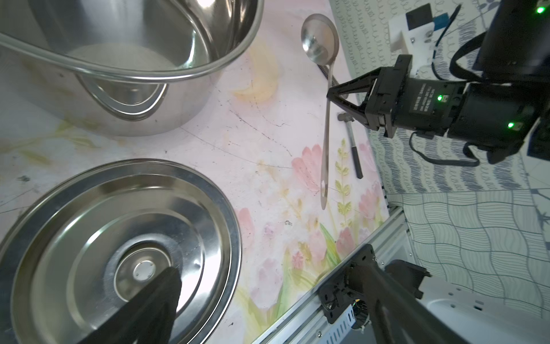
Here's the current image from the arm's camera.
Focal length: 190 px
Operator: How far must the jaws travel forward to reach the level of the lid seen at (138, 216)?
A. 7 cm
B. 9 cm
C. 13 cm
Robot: C
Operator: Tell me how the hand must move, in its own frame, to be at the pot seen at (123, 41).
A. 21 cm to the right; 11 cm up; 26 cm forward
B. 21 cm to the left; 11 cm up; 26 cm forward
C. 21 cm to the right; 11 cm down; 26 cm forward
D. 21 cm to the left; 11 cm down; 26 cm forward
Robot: B
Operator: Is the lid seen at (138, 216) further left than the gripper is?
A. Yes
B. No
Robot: A
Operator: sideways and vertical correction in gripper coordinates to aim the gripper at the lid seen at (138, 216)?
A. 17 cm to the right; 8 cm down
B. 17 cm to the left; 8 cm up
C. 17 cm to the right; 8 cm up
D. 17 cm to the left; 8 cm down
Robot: D
